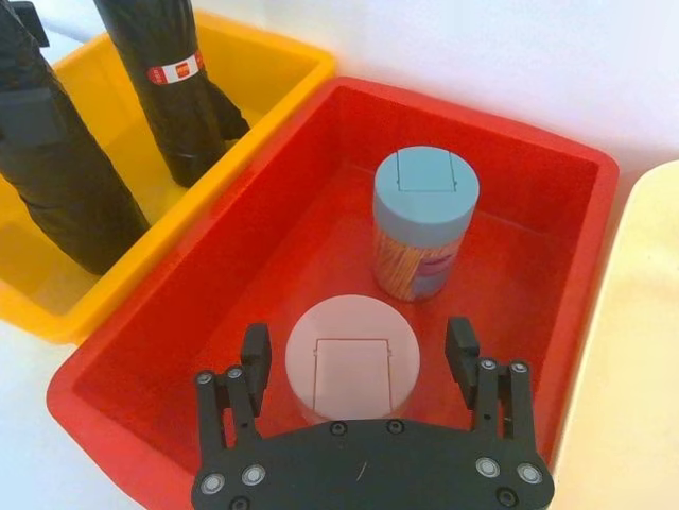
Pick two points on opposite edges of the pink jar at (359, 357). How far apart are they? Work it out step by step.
Real size: about 5.0 cm
Edges: (285, 357), (419, 357)
Size in pixels = 419 - 285 = 134 px
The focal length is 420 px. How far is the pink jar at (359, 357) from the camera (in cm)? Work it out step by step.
Depth = focal length * real size / size in pixels = 420 * 5.0 / 134 = 15.7 cm
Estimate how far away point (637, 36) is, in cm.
20.0
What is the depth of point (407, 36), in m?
0.256
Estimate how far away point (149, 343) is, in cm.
19.5
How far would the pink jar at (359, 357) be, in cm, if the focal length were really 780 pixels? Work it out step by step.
Depth = focal length * real size / size in pixels = 780 * 5.0 / 134 = 29.1 cm
